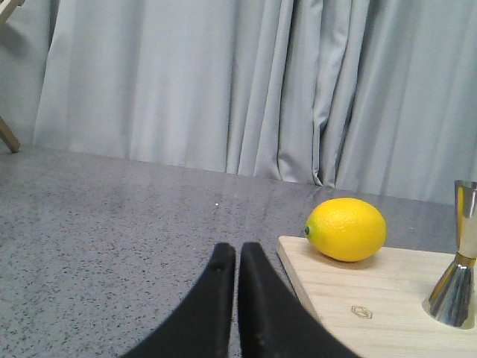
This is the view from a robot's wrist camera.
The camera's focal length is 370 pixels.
1. Suppose a light puff of air blows the lemon slightly toward the camera's left. Do the lemon and the jigger end up further apart or closer together?
(A) further apart
(B) closer together
(A) further apart
2. Interpolating halfway from the lemon toward the jigger, is the new point to the left or right of where you started?
(A) left
(B) right
(B) right
